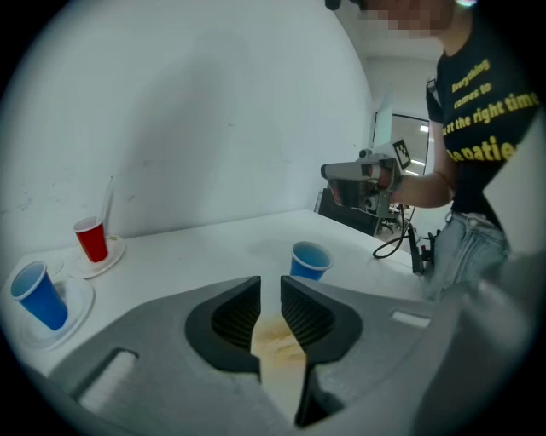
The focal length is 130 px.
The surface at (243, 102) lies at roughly 31.5 centimetres from the camera.
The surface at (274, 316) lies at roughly 17.2 centimetres from the camera.
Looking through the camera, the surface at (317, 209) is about 91.1 centimetres away.
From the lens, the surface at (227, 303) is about 6.6 centimetres away.
